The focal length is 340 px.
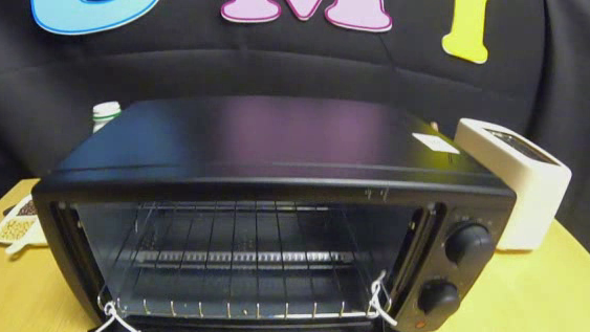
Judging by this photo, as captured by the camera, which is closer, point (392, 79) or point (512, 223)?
point (512, 223)

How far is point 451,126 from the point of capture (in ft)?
2.74

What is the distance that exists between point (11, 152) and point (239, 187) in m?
0.74

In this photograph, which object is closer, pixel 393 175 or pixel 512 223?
pixel 393 175

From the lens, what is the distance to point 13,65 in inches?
20.81

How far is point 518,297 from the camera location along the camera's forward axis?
0.35 meters

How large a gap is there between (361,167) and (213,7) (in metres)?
0.57

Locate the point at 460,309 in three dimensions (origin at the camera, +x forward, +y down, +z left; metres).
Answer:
(0.338, 0.178, -0.203)

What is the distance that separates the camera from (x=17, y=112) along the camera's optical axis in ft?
1.88

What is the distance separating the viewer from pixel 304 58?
69.3cm

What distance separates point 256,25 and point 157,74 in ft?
0.74

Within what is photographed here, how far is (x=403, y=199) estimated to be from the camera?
20.8 cm

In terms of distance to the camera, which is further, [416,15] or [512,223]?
[416,15]

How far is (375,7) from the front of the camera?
2.209 feet

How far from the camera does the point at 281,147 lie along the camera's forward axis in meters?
0.24

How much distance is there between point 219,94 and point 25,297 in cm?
55.2

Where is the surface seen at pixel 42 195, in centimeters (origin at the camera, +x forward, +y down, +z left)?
(18.2, 1.3, 16.5)
